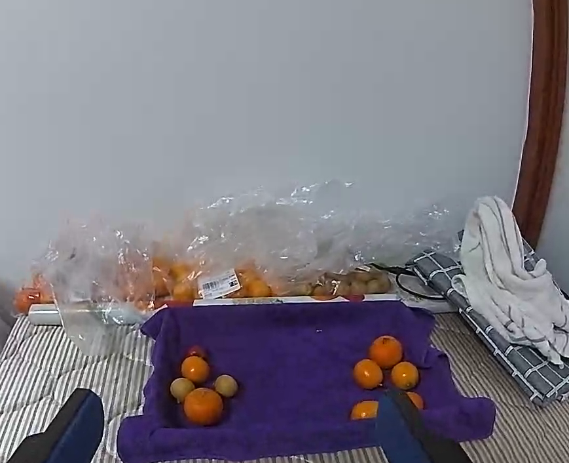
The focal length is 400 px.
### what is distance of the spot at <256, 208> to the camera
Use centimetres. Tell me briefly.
Relative to the camera, the spot at <256, 208> sits at a depth of 61.8 cm.

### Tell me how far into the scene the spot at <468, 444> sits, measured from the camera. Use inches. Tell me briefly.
Measured from the camera, the spot at <468, 444> is 14.3 in away.

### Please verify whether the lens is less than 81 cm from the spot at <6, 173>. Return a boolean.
True

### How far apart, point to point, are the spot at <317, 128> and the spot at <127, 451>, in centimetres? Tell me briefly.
The distance of the spot at <317, 128> from the spot at <127, 451> is about 51.9 cm.

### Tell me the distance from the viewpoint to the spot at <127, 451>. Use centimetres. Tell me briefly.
The spot at <127, 451> lies at roughly 31.5 cm from the camera.

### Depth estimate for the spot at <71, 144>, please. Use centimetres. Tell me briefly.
The depth of the spot at <71, 144> is 54.8 cm.

